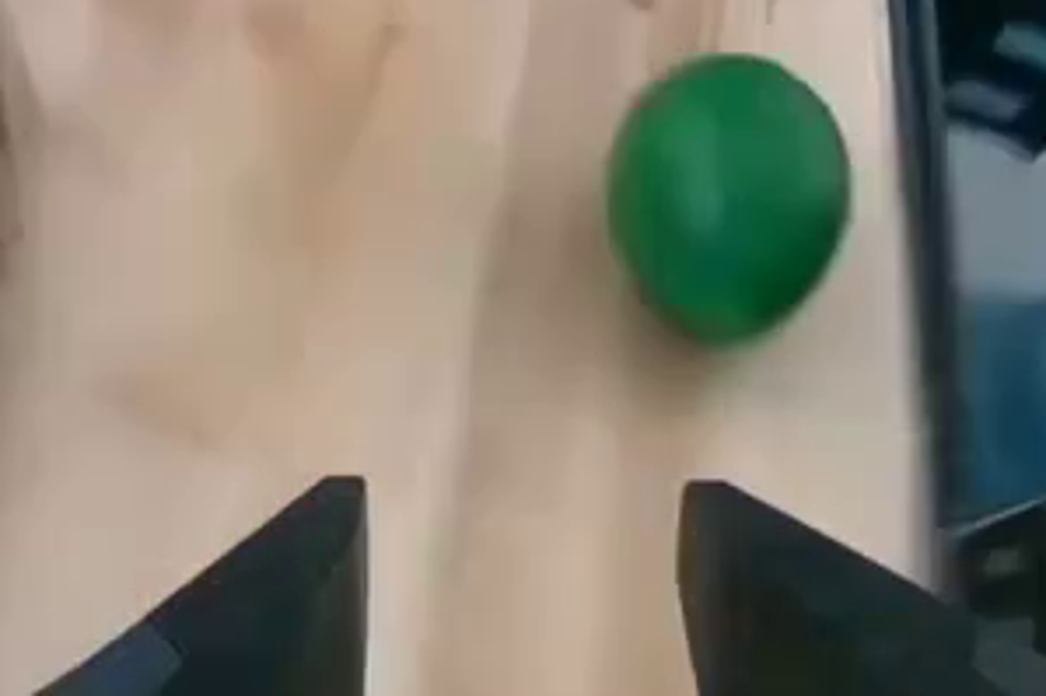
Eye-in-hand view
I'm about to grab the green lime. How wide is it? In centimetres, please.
Around 6.2 centimeters
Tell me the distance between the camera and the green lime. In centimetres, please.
Around 29.5 centimeters
